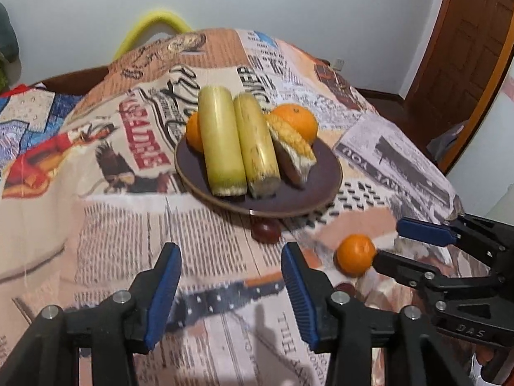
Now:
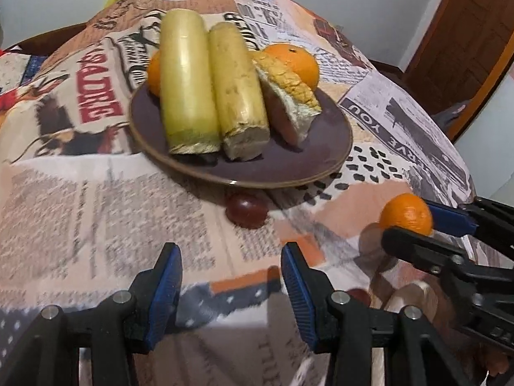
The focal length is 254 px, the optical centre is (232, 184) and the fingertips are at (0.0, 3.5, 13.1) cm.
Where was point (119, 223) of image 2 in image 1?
[180, 242]
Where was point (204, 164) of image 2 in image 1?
[236, 201]
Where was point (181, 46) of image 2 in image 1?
[216, 118]
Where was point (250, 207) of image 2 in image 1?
[268, 230]
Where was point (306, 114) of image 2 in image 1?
[306, 164]
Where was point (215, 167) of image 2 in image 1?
[244, 203]
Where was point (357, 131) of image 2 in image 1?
[348, 170]
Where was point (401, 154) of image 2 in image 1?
[385, 185]
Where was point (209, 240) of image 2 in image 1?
[241, 252]
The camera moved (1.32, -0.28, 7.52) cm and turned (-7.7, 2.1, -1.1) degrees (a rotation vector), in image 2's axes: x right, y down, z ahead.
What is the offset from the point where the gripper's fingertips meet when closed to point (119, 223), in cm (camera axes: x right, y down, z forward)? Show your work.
In image 1: (180, 242)
Lens distortion: too large to triangulate
Depth by eye ≈ 13.9 cm
Right of the camera ≈ -6.7 cm
Down from the camera ≈ 2.3 cm
Offset = (right, down, depth) - fingertips = (-6.7, 2.3, 13.9) - (0.0, 3.5, 13.1) = (-6.7, -1.2, 0.8) cm
Between the fingers? no
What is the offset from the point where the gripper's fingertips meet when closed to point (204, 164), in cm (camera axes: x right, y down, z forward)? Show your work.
In image 1: (236, 201)
Lens distortion: small
Corrected for the turn = (236, 201) rotated by (7.7, -2.1, 1.1) degrees = (227, 167)
Shift in x = 227 - 204 = 23 px
Pixels from centre = 227 - 232 = -5 px
Depth = (focal length × move right - pixels from centre × move ahead) / shift = (254 × 1.32 - (-5) × 7.52) / 23 = (335.28 - (-37.6)) / 23 = 372.88 / 23 = 16.2 cm
Right of the camera = (x - centre x) × depth / focal length = (204 - 232) × 16.2 / 254 = -1.8 cm
Down from the camera = (y - centre y) × depth / focal length = (164 - 184) × 16.2 / 254 = -1.3 cm
Offset = (right, down, depth) - fingertips = (-1.8, -1.3, 16.2) - (0.0, 3.5, 13.1) = (-1.8, -4.8, 3.1) cm
Between the fingers? no
